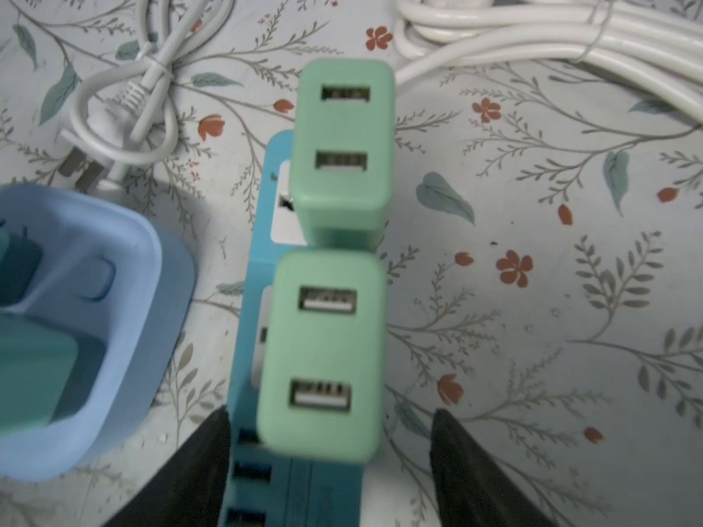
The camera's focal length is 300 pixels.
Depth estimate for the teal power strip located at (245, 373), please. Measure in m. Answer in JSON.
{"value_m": 0.100}

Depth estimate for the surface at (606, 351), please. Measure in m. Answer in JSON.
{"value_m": 0.137}

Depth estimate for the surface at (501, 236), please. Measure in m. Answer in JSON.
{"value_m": 0.148}

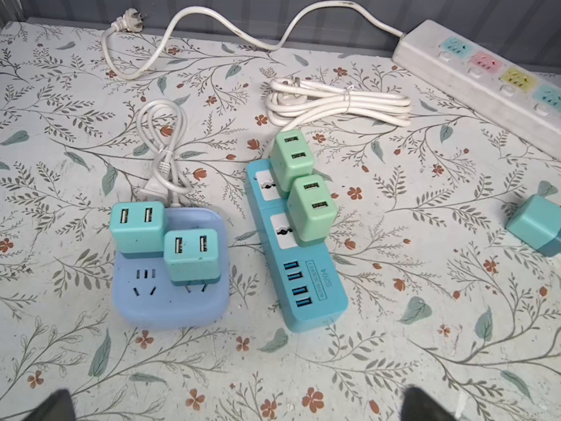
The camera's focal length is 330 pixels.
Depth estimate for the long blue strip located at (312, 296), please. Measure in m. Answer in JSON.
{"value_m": 0.276}

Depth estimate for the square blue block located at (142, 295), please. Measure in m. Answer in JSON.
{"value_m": 0.253}

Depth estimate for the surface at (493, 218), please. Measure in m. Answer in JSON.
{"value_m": 0.384}

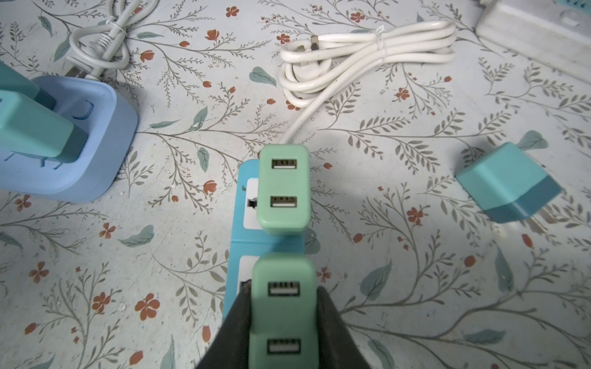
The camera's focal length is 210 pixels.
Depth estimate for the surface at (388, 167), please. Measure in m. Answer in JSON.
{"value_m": 0.183}

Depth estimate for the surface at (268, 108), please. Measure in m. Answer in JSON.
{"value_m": 0.204}

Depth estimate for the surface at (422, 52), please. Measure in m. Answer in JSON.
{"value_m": 0.203}

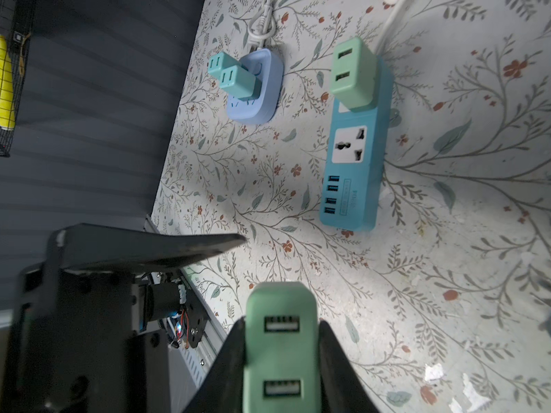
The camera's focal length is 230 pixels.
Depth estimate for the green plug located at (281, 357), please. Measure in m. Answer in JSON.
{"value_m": 0.078}

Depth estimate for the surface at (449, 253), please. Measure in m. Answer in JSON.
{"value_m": 0.188}

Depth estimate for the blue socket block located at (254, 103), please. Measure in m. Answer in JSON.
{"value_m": 0.340}

